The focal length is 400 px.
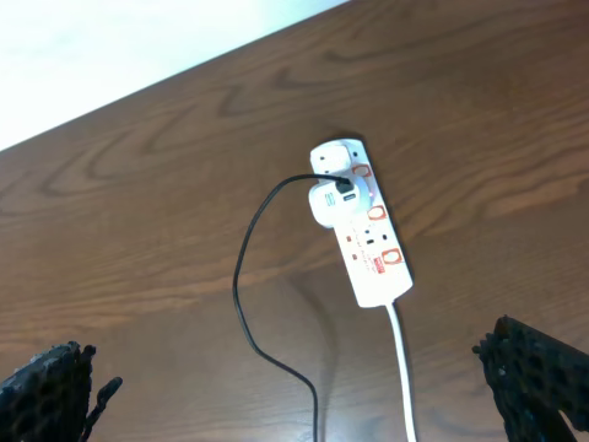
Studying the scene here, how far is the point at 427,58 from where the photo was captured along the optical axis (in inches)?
20.70

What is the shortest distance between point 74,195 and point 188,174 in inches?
8.05

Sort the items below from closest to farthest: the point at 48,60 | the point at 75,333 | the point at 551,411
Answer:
1. the point at 551,411
2. the point at 48,60
3. the point at 75,333

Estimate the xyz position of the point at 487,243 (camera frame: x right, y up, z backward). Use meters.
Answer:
(0.220, -0.026, -0.465)

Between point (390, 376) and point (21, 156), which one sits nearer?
point (390, 376)

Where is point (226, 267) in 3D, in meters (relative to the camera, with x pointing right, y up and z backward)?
(-0.092, -0.062, -0.534)

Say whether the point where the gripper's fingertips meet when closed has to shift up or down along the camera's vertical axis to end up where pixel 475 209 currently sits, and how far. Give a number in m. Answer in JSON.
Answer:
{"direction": "up", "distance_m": 0.048}

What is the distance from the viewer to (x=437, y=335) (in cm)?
45.7

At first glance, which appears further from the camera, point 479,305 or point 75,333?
point 75,333

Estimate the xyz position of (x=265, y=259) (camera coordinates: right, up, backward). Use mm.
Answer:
(-38, -51, -522)

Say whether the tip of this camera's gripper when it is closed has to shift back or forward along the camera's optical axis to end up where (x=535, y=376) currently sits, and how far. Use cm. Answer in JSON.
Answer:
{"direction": "back", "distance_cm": 2.0}

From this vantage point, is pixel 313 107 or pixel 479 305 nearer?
pixel 479 305

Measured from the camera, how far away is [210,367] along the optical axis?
511 millimetres

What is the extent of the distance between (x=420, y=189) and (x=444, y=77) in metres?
0.15

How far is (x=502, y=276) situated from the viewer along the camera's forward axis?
454mm

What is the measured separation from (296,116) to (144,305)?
1.117ft

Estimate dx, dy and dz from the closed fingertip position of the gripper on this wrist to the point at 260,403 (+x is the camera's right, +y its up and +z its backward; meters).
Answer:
(-0.037, -0.189, -0.392)

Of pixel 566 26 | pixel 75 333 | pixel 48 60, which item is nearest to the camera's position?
pixel 566 26

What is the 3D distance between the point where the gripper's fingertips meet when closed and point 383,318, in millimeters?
402

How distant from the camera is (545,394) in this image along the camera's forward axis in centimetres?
7.1

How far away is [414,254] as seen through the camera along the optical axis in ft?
1.58

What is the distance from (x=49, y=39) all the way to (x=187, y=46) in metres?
0.18

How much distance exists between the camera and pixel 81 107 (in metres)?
0.64

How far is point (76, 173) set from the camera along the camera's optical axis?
62.7 cm

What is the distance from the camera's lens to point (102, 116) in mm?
638

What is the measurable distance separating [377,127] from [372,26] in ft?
0.49

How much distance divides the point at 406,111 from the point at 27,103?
1.853 ft
